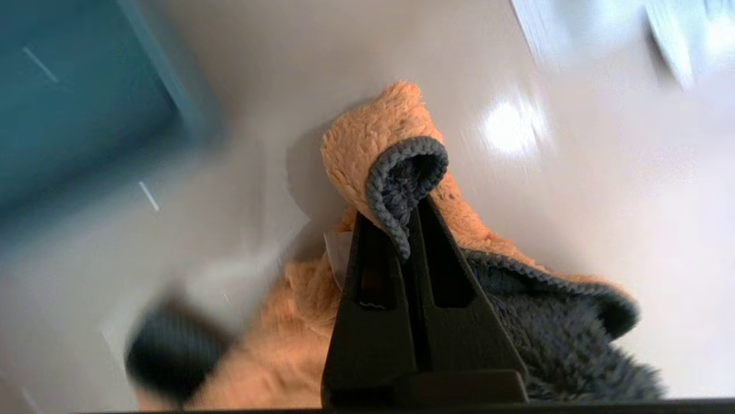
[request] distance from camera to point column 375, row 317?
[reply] That's 81 mm.
